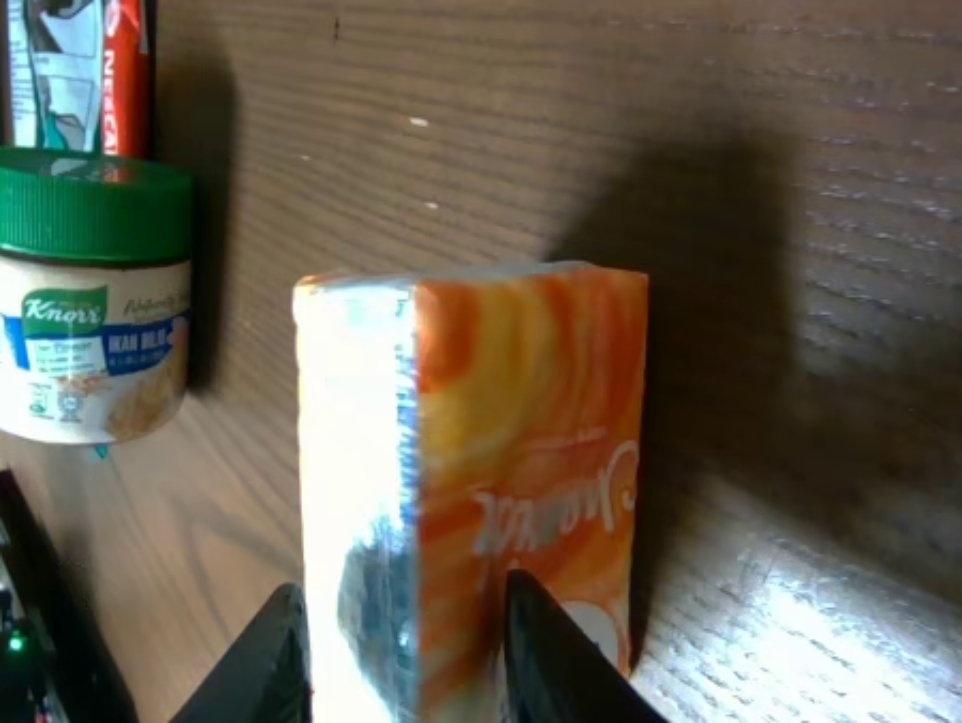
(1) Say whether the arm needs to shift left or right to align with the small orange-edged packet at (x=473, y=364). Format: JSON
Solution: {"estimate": "right"}
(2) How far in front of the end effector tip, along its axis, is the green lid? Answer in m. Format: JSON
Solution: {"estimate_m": 0.120}
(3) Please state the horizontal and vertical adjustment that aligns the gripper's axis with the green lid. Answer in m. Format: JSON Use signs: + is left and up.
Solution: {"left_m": 0.091, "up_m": 0.037}
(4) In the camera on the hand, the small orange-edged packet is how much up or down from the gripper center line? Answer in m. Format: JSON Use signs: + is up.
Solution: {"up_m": 0.038}
